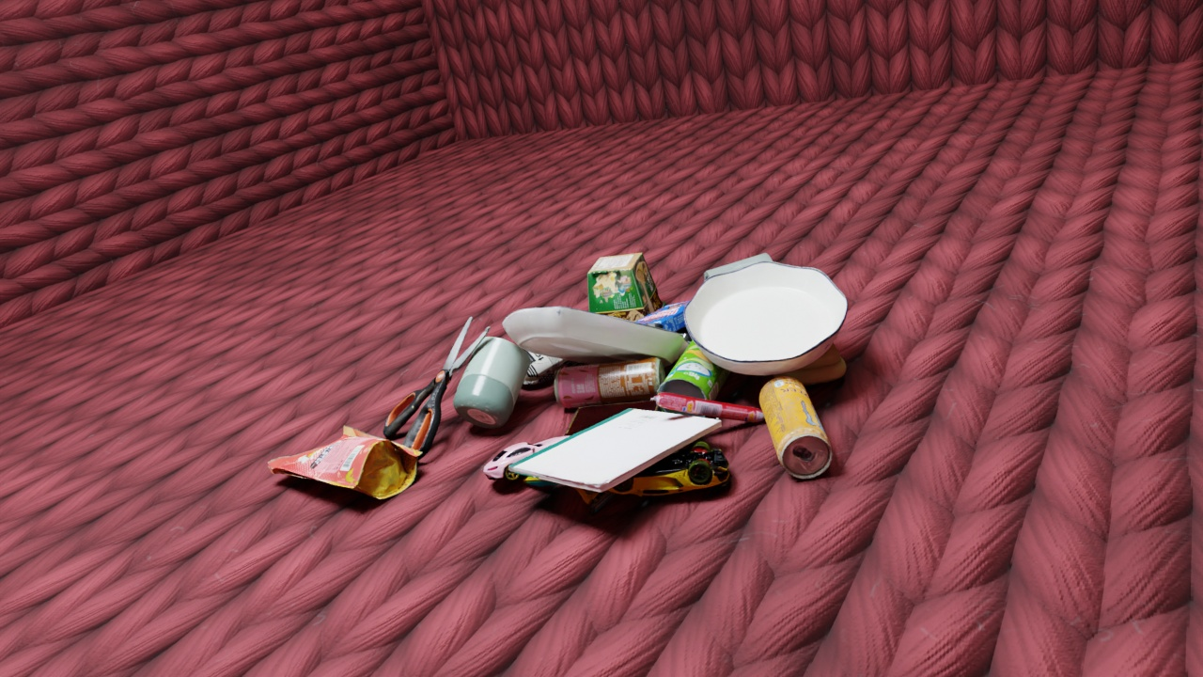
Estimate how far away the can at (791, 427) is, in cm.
98.7
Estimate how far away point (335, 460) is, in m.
1.11
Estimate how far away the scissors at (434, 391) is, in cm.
120.5
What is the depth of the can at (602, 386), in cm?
118.6
